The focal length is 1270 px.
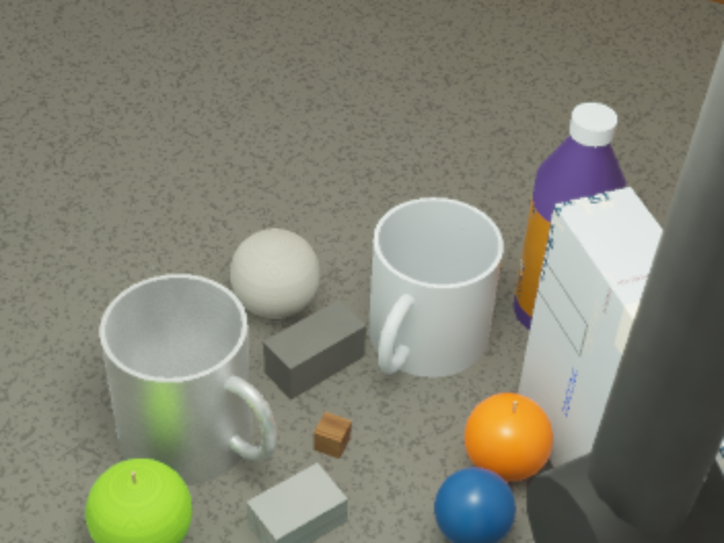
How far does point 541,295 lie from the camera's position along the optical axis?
81.9 centimetres

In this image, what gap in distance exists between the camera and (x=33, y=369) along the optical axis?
2.996 ft

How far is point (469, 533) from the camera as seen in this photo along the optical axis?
0.786 m

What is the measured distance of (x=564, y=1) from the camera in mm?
1273

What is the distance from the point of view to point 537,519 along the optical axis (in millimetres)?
627

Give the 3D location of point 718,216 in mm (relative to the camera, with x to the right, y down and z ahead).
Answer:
(125, -19, 442)

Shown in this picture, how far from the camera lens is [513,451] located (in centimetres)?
82.0

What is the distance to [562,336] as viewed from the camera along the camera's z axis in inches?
31.61

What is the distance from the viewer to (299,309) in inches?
36.72

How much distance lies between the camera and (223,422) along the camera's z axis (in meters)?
0.817
